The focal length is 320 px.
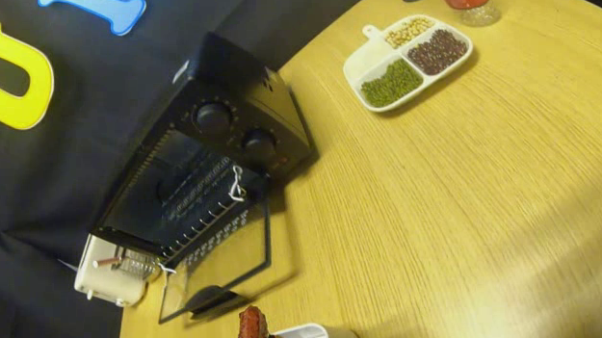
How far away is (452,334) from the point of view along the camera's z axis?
16.0 centimetres

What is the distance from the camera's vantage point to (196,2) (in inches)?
19.68

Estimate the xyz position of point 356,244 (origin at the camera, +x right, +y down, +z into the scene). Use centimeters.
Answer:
(5.1, 7.4, 26.6)

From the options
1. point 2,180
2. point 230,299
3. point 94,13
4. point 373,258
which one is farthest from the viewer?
point 2,180

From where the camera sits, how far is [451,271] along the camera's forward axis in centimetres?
19.0

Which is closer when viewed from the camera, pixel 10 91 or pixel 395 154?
pixel 395 154

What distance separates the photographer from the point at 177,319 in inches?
16.73

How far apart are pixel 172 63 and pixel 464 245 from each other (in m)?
0.621

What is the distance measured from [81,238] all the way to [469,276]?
1.101 meters

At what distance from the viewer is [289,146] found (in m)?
0.355

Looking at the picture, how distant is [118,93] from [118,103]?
1.09 inches

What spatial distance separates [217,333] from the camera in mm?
330

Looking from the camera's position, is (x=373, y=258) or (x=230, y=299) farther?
(x=230, y=299)

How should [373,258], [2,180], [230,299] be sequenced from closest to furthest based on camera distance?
1. [373,258]
2. [230,299]
3. [2,180]

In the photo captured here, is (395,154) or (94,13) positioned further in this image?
(94,13)

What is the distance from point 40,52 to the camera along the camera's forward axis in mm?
477

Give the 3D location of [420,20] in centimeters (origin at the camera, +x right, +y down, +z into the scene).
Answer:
(16.2, -22.2, 33.9)

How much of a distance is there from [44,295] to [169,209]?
3.250 ft

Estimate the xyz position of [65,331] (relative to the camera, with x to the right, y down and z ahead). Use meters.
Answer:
(-0.968, 0.749, 0.834)

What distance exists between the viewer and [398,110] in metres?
0.316

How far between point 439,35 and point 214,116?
0.278 metres

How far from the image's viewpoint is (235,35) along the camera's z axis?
555mm

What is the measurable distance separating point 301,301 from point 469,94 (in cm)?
27.6
